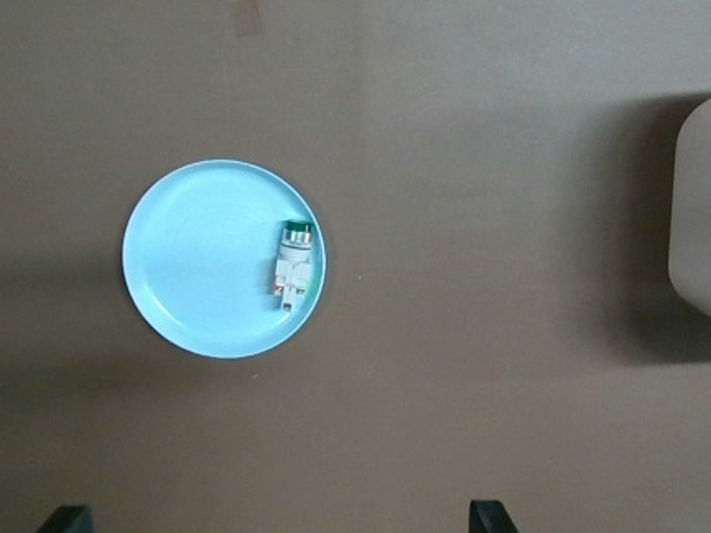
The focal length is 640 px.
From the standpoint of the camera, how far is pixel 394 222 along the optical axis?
1.964ft

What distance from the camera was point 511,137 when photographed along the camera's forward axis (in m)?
0.589

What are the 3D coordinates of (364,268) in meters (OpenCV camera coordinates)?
(0.008, 0.003, 0.606)

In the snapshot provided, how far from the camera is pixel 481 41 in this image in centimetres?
57.0

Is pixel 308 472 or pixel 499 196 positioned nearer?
pixel 499 196

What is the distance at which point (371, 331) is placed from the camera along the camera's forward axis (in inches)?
24.36

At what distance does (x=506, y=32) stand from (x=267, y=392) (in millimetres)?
401

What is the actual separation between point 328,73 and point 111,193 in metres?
0.226

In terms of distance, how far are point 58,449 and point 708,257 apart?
61.8 centimetres

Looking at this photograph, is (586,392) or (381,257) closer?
(381,257)

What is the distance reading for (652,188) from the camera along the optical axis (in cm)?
60.7

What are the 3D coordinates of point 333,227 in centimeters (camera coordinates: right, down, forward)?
(-2.1, -3.6, 59.6)

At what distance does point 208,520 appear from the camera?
2.136ft

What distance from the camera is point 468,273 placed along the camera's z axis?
2.011 feet

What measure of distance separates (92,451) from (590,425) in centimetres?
50.3

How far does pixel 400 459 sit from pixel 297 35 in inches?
16.57

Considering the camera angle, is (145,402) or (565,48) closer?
(565,48)

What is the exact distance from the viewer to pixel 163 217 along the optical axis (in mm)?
579

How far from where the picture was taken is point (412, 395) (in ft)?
2.084

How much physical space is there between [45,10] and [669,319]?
64.4cm

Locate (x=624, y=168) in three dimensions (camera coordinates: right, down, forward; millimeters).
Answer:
(248, -90, 601)
